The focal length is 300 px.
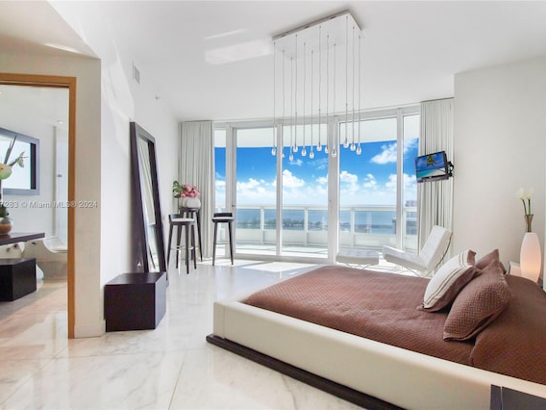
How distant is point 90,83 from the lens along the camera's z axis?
8.23ft

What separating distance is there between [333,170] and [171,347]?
13.2 feet

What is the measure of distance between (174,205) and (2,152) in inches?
104

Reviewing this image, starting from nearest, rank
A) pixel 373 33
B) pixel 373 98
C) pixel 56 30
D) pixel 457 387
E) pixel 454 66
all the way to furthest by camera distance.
pixel 457 387 < pixel 56 30 < pixel 373 33 < pixel 454 66 < pixel 373 98

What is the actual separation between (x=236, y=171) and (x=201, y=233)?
1.39 metres

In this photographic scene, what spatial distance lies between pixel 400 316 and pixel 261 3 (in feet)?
8.22

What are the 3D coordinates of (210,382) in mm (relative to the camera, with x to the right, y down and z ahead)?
(-373, 1073, 1838)

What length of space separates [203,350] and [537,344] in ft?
6.50

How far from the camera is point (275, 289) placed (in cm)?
242

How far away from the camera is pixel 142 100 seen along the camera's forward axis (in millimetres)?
3727

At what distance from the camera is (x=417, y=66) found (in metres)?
3.48

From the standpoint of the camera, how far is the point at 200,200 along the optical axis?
230 inches

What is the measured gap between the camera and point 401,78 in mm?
3797

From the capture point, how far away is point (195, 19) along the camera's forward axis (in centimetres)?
267

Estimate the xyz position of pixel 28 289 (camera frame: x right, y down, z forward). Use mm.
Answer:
(-2864, 987, 3628)

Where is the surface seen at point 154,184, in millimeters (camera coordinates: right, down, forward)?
(-1493, -260, 3857)

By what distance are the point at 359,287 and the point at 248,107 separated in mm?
3684

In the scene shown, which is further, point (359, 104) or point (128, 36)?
point (359, 104)

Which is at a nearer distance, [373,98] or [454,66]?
[454,66]

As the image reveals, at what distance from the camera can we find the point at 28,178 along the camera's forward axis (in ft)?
11.9

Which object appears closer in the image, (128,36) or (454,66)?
(128,36)

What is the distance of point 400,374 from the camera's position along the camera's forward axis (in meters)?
1.49

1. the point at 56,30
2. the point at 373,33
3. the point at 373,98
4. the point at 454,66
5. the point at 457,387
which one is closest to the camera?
the point at 457,387
